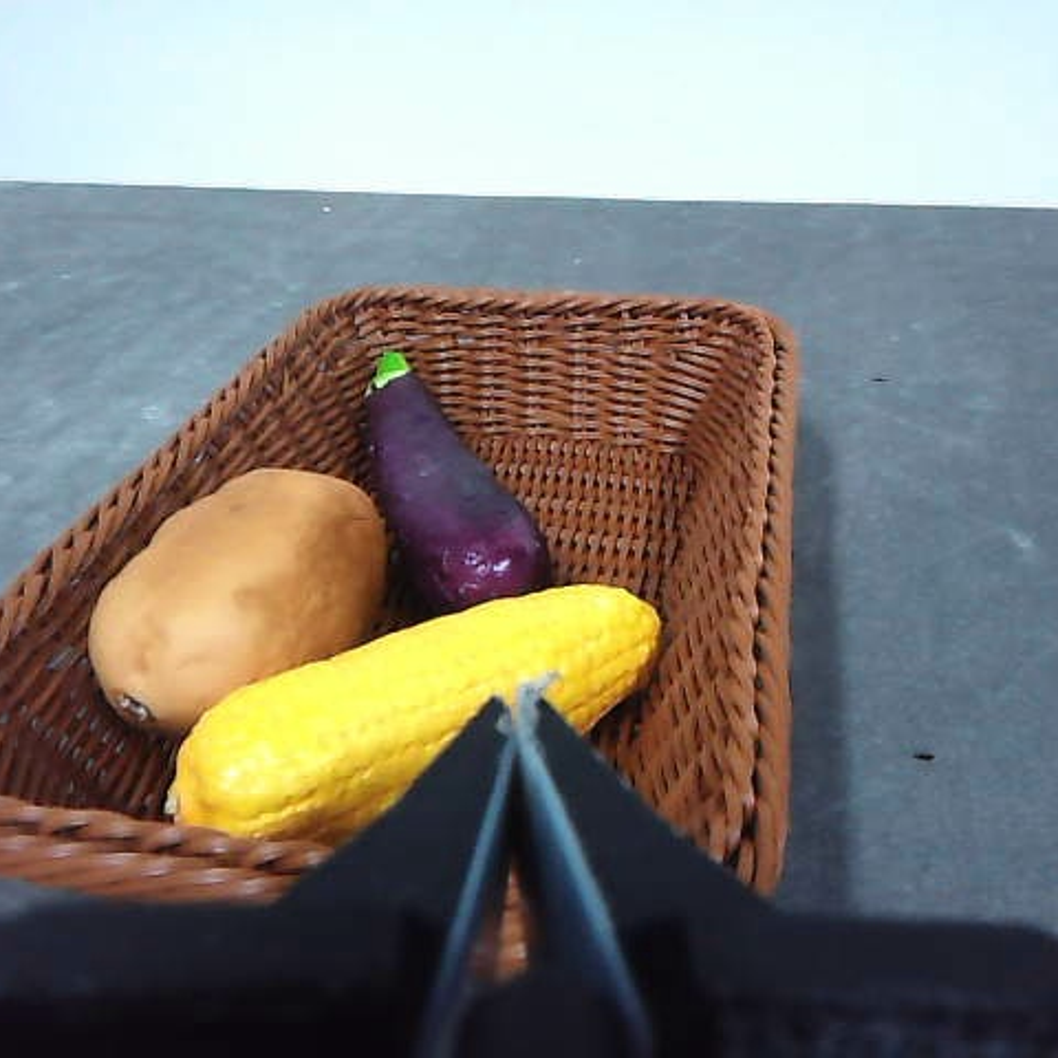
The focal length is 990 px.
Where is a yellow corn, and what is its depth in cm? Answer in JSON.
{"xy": [307, 750], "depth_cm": 21.6}
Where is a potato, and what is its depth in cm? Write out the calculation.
Location: (258, 583)
Edges: (92, 665), (381, 517)
Apparent size = √((381 − 92)² + (665 − 517)²) = 325 px
True size ≈ 8.4 cm
Depth = focal length × true size ÷ apparent size = 990 × 8.4 ÷ 325 = 25.6 cm
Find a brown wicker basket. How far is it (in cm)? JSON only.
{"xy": [635, 417], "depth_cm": 40.2}
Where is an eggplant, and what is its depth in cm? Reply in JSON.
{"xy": [470, 545], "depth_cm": 28.0}
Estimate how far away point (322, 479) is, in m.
0.282
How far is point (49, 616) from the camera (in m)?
0.251
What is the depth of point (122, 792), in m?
0.258
